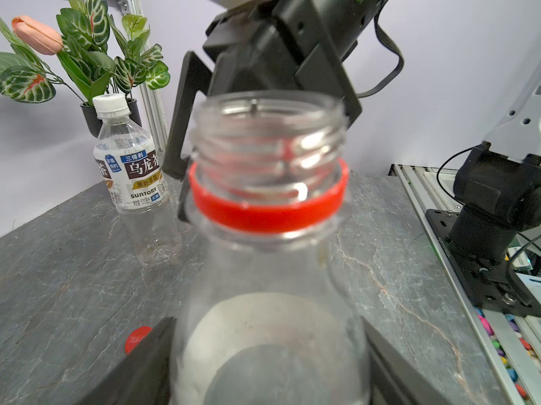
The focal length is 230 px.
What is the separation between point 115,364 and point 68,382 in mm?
40

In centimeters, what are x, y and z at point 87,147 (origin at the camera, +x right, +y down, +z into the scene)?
(-44.8, -12.5, 52.9)

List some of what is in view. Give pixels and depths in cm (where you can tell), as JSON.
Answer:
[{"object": "tall bottle", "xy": [268, 245]}, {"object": "black vase", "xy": [88, 116], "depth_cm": 37.4}]

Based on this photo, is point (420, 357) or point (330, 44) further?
point (420, 357)

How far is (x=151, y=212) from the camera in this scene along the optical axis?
0.925 ft

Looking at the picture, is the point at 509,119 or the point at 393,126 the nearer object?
the point at 509,119

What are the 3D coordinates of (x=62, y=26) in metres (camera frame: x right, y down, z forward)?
(-0.309, -0.245, 0.316)

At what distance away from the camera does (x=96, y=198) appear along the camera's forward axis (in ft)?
1.556

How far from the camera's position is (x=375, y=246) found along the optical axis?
36.8cm

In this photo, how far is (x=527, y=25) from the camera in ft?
1.542

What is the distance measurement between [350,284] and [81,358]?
1.024 feet

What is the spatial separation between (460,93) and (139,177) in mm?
682

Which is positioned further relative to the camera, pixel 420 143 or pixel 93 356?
pixel 420 143

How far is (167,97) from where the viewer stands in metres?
0.671

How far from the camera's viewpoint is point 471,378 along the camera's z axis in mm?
225

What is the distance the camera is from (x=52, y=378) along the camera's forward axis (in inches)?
8.15

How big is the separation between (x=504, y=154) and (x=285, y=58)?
312 millimetres

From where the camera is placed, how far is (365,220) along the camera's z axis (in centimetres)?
42.1
